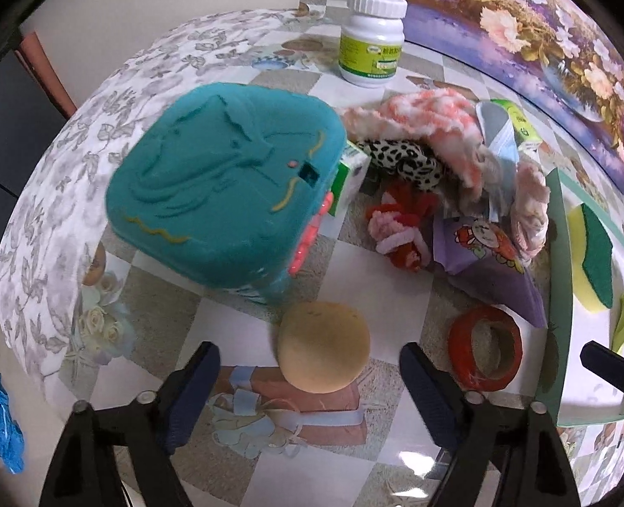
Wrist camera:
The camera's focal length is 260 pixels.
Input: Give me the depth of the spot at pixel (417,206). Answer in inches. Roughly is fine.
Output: 6 inches, roughly.
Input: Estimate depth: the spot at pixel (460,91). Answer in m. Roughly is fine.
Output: I'd estimate 0.23 metres.
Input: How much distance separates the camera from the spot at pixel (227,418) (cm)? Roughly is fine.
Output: Around 12 centimetres.
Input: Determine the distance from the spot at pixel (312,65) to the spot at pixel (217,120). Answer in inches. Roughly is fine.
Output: My estimate is 9 inches.
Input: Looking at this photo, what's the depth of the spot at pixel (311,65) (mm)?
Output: It's roughly 231 millimetres from the lens.
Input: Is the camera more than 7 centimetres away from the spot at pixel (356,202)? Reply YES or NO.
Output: YES
